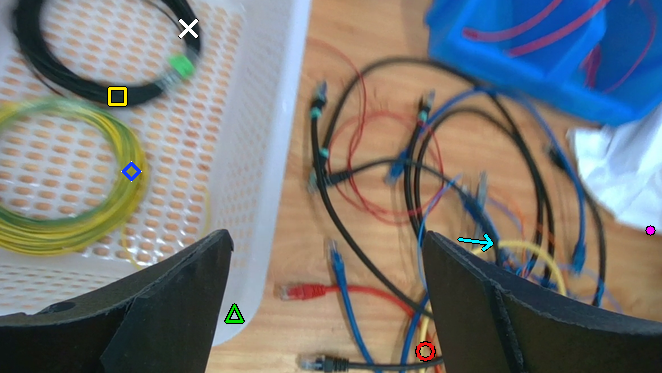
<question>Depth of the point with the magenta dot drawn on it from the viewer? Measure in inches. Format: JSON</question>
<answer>{"value_in": 20.7}</answer>
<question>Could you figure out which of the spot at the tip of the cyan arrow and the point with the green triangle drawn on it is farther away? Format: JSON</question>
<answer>{"value": "spot at the tip of the cyan arrow"}</answer>
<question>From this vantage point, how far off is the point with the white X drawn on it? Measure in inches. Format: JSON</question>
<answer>{"value_in": 13.6}</answer>
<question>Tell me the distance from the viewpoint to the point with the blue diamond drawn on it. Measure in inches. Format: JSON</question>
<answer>{"value_in": 11.7}</answer>
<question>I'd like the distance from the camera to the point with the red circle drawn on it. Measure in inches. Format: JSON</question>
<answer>{"value_in": 14.6}</answer>
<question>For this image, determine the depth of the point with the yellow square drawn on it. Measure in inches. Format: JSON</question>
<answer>{"value_in": 12.2}</answer>
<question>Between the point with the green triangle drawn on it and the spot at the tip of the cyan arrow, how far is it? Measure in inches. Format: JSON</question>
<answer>{"value_in": 10.8}</answer>
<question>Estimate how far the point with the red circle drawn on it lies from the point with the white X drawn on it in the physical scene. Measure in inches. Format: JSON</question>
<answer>{"value_in": 15.4}</answer>
